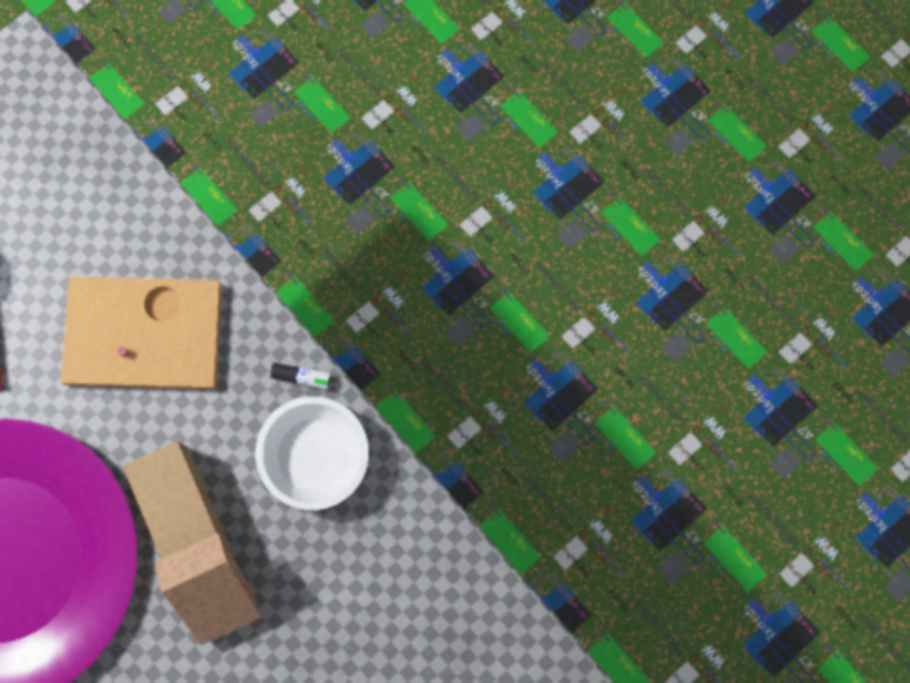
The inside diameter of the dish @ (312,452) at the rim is 82 mm.
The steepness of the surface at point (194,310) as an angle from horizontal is 0 degrees.
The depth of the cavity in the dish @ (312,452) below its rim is 27 mm.
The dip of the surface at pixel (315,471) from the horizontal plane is 0 degrees.
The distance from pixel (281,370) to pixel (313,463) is 83 mm.
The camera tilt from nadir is 12 degrees.
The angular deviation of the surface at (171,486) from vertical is 90 degrees.
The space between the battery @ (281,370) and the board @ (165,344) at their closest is 46 mm.
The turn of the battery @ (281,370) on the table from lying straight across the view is 10 degrees.
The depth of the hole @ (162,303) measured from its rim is 9 mm.
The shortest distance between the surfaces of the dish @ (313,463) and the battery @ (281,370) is 16 mm.
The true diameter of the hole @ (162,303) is 31 mm.
